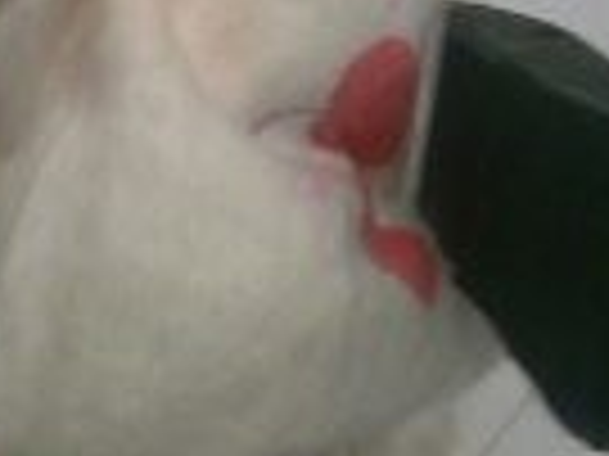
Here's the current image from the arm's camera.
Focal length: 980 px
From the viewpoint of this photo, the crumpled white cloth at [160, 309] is 8.9 cm away.
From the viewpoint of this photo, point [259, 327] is 9.2 cm away.
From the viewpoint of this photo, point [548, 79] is 9.5 cm away.
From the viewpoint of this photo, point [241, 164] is 9.6 cm away.
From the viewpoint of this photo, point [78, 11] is 9.8 cm away.
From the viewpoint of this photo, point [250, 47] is 10.0 cm away.
